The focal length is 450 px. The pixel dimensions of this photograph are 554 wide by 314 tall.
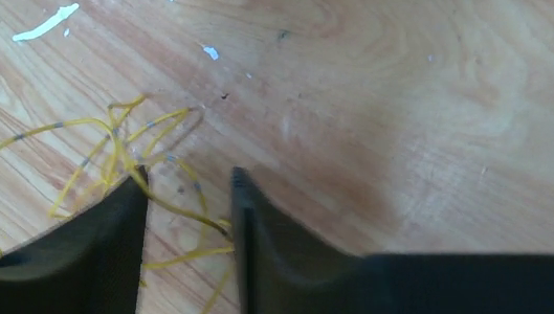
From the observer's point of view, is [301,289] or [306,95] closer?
[301,289]

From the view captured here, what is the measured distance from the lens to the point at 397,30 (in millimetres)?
143

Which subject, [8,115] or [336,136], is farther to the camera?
[8,115]

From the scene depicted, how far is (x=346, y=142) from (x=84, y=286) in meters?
0.103

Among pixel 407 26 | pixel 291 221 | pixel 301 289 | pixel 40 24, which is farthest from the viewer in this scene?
pixel 40 24

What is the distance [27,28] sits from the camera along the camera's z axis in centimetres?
16.7

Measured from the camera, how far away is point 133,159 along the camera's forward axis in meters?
0.165

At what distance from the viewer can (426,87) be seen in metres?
0.144

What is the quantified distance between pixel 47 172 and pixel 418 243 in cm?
14.0

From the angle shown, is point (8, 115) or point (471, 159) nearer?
point (471, 159)

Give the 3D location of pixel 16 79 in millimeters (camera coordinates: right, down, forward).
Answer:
(-108, -32, 170)

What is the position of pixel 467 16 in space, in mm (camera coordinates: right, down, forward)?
(56, -42, 139)

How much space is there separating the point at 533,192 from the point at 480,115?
0.026 meters

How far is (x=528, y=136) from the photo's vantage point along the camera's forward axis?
0.464 ft

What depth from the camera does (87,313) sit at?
6.4 cm

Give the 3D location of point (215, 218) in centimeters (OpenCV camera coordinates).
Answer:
(-2.3, 2.2, 16.2)

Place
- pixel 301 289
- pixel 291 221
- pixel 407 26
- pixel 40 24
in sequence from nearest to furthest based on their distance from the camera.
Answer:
pixel 301 289, pixel 291 221, pixel 407 26, pixel 40 24

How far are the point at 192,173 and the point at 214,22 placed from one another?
5.4 cm

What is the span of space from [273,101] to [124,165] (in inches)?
2.46

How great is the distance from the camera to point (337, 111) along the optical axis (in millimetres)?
150

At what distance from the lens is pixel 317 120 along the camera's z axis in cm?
15.1

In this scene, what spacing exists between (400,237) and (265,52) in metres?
0.073

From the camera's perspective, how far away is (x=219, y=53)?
0.154m
